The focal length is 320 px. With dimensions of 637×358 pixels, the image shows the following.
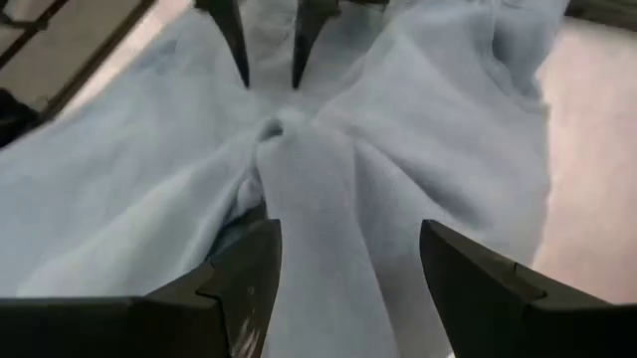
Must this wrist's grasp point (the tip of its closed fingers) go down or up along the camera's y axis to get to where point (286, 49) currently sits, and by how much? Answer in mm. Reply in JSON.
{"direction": "up", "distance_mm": 150}

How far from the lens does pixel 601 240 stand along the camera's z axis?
257mm

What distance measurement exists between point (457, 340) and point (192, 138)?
0.904 feet

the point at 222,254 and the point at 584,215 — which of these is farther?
the point at 584,215

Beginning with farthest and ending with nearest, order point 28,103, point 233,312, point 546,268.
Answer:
point 28,103 > point 546,268 > point 233,312

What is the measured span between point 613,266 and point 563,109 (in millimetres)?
148

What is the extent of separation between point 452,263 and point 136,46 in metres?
0.423

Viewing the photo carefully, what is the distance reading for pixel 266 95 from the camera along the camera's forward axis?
1.001 ft

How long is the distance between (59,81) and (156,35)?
4.73 inches

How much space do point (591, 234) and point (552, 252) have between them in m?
0.037

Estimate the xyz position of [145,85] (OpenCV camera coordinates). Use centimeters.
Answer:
(-18.3, -10.0, 33.5)

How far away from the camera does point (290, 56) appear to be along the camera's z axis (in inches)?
12.48

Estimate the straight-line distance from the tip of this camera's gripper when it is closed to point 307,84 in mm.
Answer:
227

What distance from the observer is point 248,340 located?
73 millimetres

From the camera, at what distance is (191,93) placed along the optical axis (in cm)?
31.9

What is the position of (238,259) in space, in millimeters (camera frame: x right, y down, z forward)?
(-19, 18, 74)

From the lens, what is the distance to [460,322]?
8.0 cm

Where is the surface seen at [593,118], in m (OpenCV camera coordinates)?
(0.259, -0.058, 0.302)

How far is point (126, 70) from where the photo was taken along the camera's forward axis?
34.9 cm

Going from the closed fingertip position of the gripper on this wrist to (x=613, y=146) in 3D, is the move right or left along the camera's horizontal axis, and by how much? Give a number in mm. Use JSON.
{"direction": "right", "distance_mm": 255}

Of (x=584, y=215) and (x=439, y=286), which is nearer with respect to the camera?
(x=439, y=286)

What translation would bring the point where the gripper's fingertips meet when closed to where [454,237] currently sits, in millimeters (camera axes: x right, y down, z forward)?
(27, -2, -19)

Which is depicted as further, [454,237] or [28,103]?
[28,103]

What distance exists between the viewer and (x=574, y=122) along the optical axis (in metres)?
0.301

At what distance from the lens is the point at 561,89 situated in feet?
1.043

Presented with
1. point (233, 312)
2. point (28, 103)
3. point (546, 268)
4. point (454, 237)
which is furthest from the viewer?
point (28, 103)

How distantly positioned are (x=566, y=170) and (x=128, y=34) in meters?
0.491
